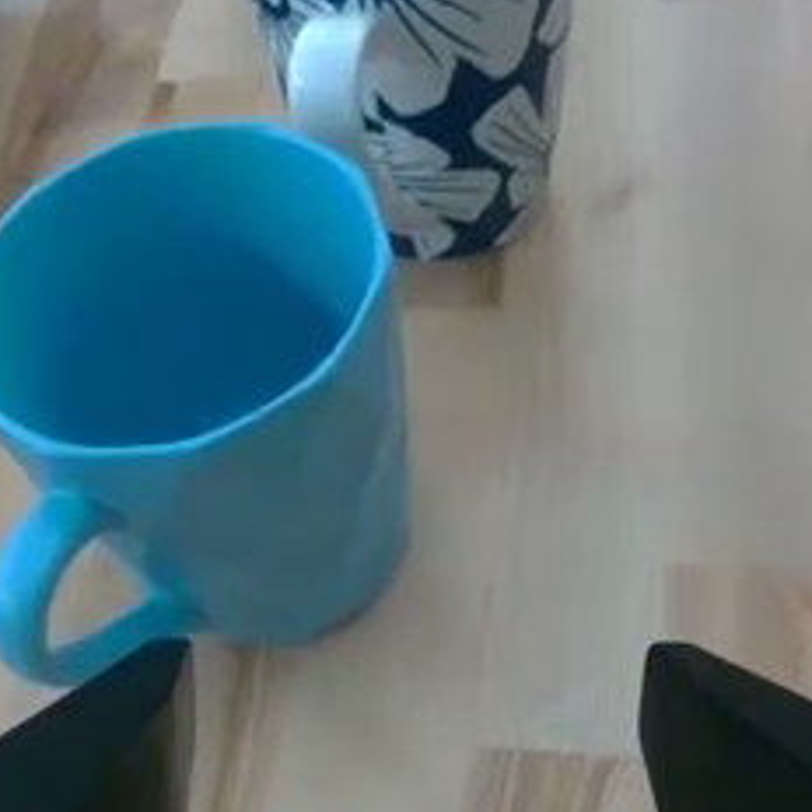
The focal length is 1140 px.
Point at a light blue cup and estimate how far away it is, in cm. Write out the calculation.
Location: (173, 320)
Edge pixels: (151, 133), (212, 630)
Apparent span = √((212 - 151)² + (630 - 133)²) = 501 px
Actual span ≈ 11.1 cm
Depth = focal length × actual span / apparent span = 1140 × 11.1 / 501 = 25.3 cm
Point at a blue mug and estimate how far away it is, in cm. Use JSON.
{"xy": [467, 26], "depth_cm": 25.8}
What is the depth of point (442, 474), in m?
0.30
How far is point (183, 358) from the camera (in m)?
0.29
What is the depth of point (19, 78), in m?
0.43
